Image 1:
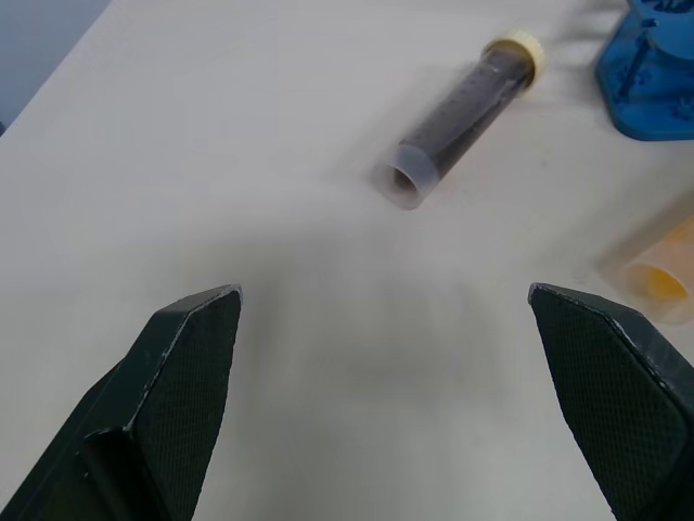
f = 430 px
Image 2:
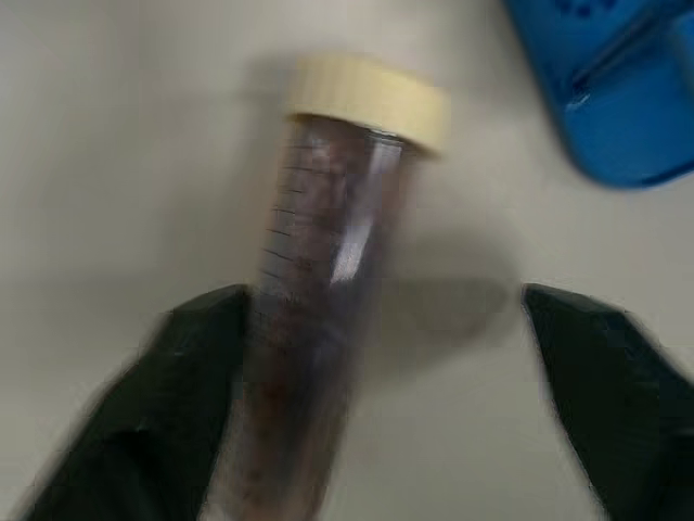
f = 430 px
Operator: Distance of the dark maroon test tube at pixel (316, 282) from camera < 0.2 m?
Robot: Yes
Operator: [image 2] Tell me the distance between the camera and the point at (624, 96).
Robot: Around 0.097 m
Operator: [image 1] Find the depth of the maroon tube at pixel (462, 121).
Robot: Around 0.193 m
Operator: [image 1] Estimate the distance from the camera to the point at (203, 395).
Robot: Around 0.077 m
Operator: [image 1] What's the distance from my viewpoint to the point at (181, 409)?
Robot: Around 0.068 m
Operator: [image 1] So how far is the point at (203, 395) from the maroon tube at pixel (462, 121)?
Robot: Around 0.165 m
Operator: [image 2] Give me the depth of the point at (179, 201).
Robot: Around 0.107 m
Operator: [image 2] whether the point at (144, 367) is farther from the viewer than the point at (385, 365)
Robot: No
